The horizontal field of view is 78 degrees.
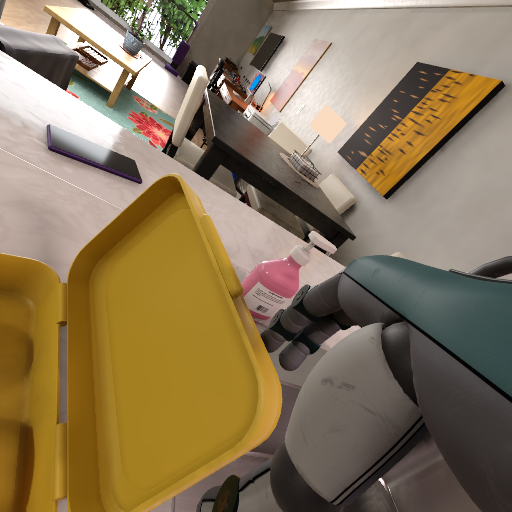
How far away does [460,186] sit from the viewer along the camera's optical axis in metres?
1.506

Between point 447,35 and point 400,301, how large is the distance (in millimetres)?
2706

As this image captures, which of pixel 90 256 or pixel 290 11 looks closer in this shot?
pixel 90 256

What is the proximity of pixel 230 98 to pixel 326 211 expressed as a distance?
2.962 m

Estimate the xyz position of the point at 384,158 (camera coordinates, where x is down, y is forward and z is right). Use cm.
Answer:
(-60.4, 195.2, 79.6)

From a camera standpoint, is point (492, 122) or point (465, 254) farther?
point (492, 122)

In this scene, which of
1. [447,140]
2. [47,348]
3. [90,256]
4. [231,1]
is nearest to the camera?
[47,348]

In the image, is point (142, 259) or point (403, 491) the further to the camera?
point (403, 491)

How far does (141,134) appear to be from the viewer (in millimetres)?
3247

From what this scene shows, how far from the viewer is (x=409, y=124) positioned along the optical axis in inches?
75.01

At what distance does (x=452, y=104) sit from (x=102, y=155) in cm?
188.2

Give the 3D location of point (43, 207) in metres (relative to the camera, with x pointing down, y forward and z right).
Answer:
(-0.059, 0.382, -0.258)

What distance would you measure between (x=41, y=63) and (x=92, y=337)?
6.918ft

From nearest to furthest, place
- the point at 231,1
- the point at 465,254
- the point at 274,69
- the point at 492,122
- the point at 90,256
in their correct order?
the point at 90,256, the point at 465,254, the point at 492,122, the point at 274,69, the point at 231,1

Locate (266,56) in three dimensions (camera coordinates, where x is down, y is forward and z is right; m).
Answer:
(-3.342, 5.280, 0.176)

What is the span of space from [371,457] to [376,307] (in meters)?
0.039

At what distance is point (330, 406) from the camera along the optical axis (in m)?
0.079

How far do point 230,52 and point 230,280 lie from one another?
329.94 inches

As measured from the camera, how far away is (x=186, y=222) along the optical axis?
0.865 ft

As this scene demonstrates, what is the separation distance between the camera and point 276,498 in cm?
8.8

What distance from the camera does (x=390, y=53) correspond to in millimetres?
2476

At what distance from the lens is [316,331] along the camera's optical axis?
188 millimetres

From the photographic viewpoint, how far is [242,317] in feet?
0.554
